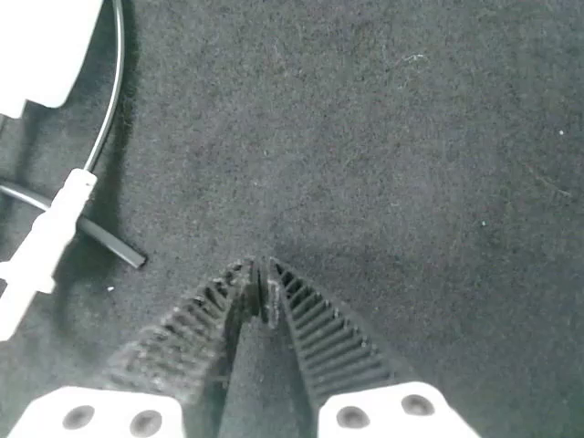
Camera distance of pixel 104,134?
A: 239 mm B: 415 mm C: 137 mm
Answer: C
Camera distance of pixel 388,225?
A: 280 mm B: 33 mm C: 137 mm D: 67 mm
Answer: C
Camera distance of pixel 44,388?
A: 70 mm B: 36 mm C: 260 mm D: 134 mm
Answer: D
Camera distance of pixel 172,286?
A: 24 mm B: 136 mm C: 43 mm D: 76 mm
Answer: B
